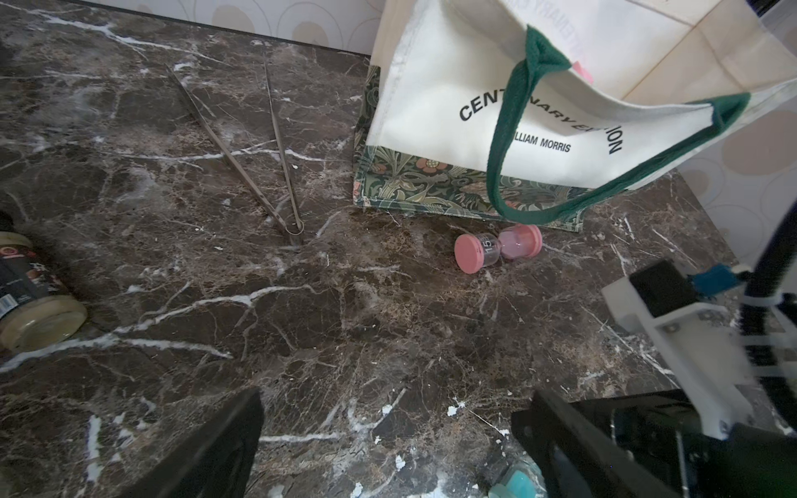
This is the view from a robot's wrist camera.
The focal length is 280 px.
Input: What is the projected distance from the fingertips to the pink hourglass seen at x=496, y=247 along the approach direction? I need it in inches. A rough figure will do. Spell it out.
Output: nine inches
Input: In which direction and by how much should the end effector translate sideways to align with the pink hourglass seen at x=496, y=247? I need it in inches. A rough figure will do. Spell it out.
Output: five inches right
